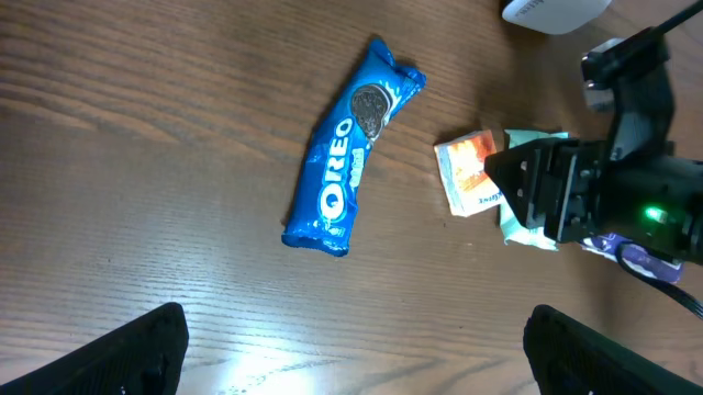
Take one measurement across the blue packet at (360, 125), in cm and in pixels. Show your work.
Physical size ≈ 18.5 cm
Edges: (305, 247), (392, 58)
Size in the image = √((392 − 305)² + (247 − 58)²) = 208 px
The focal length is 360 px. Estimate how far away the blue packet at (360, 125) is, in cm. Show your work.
Distance from the camera = focal length × physical size / size in the image = 360 × 18.5 / 208 = 32.0 cm
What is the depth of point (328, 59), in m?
0.32
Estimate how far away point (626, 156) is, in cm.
23.0
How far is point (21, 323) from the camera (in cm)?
27.1
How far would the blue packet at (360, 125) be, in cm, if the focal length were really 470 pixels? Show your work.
Distance from the camera = focal length × physical size / size in the image = 470 × 18.5 / 208 = 41.8 cm
